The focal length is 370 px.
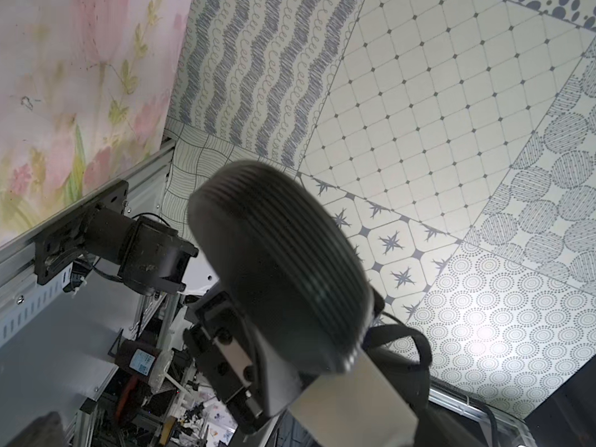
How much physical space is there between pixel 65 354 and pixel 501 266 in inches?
32.09

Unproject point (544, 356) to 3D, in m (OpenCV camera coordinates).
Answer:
(0.502, 0.261, 0.874)

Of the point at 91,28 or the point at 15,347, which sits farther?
the point at 15,347

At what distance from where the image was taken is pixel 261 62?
69.6 cm

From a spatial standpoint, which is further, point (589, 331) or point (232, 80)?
point (589, 331)

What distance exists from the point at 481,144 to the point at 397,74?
0.19 metres

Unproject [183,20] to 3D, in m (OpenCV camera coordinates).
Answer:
(-0.189, -0.307, 0.584)

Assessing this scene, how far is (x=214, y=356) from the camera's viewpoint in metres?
0.20

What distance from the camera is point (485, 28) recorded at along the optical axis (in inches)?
25.70

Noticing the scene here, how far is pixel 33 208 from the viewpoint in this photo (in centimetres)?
36.1

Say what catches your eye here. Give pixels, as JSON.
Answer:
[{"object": "black oval mouse", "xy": [278, 263]}]

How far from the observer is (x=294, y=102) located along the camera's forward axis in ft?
2.35

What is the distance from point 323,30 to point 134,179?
409 mm

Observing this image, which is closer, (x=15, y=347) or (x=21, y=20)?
(x=21, y=20)

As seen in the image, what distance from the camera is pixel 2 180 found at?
0.997 ft

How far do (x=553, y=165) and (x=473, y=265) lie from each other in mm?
211

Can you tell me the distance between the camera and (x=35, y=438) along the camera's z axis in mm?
77

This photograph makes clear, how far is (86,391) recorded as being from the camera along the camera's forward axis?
2.375 feet
